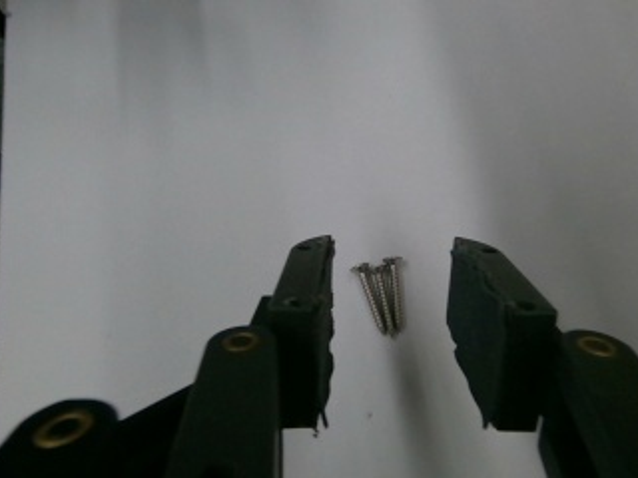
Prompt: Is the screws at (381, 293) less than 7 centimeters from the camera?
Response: No.

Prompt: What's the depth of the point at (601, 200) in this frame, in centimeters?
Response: Its depth is about 14.3 centimeters.

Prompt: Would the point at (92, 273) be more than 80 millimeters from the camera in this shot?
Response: Yes.

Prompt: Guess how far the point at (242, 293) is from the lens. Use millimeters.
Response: 159 millimeters from the camera.

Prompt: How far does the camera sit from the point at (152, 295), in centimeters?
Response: It's roughly 16.6 centimeters from the lens.

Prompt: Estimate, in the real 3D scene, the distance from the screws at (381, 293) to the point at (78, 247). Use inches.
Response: Around 4.8 inches.

